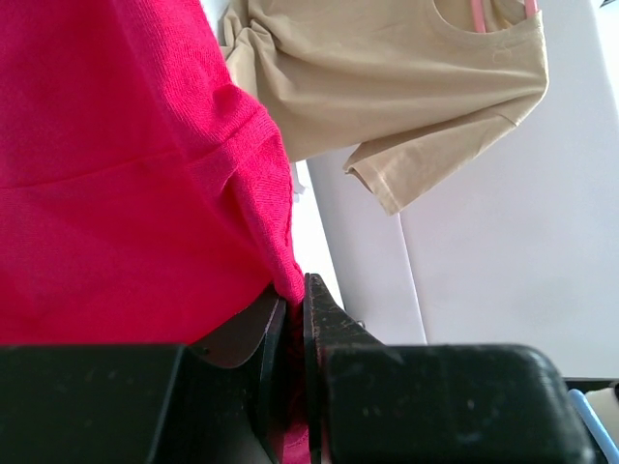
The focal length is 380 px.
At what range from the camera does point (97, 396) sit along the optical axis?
3.1cm

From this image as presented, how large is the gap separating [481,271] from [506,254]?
0.179 ft

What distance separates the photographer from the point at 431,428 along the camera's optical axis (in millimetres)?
30

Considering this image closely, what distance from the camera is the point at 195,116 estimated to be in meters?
0.112

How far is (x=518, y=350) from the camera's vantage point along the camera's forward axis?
3.5 cm

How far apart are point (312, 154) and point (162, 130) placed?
18.90 inches

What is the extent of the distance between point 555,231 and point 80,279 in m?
0.732

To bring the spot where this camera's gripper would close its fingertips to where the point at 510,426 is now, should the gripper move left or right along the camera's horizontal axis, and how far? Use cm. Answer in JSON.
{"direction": "right", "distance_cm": 2.1}

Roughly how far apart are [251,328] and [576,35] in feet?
2.493

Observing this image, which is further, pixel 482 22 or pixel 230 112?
pixel 482 22

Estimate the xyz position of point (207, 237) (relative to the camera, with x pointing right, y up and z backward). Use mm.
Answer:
(-39, 0, -143)

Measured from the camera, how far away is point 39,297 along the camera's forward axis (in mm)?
155

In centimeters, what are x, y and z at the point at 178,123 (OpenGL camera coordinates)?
(-3.9, 3.3, -11.0)

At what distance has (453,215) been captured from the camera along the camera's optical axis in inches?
28.65

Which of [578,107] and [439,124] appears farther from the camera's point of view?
[578,107]

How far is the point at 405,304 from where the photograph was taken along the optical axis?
0.796m

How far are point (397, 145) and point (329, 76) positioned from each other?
6.27 inches

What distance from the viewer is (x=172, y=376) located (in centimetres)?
3.5

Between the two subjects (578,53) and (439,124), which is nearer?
(439,124)

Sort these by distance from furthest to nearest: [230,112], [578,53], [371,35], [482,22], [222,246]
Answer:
[578,53]
[371,35]
[482,22]
[222,246]
[230,112]

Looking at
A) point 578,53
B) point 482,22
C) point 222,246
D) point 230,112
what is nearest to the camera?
point 230,112

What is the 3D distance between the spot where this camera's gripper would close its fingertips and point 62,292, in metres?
0.097

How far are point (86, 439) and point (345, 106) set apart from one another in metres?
0.561

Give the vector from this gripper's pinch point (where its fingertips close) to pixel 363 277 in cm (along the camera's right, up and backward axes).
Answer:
(11.6, -7.1, -67.0)

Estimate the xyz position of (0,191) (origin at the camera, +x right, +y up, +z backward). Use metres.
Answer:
(-0.124, 0.018, -0.149)

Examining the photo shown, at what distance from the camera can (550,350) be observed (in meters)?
0.699

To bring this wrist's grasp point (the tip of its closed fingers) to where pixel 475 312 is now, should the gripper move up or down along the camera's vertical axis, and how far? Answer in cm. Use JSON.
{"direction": "down", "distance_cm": 13.2}
